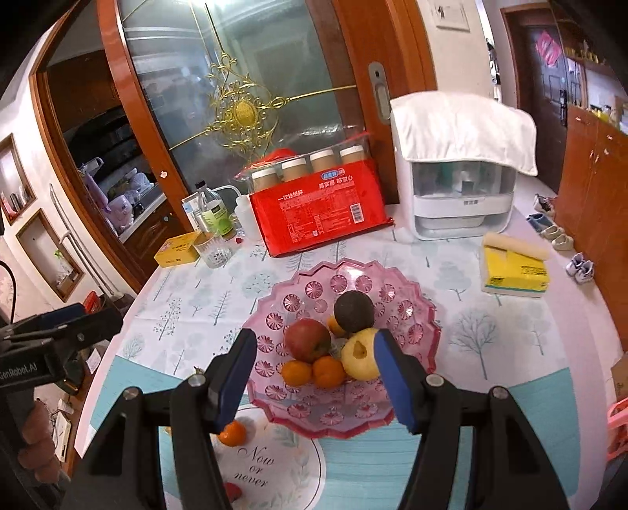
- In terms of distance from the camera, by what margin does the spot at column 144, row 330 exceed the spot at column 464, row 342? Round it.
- 20 cm
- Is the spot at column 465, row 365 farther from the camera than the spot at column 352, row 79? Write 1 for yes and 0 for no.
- 0
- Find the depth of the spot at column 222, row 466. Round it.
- 25 cm
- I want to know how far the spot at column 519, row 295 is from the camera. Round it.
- 31 cm
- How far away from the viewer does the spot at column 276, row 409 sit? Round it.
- 25 cm
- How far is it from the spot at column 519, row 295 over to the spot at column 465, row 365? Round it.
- 18 cm
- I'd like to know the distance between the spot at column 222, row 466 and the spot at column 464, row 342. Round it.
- 41 cm
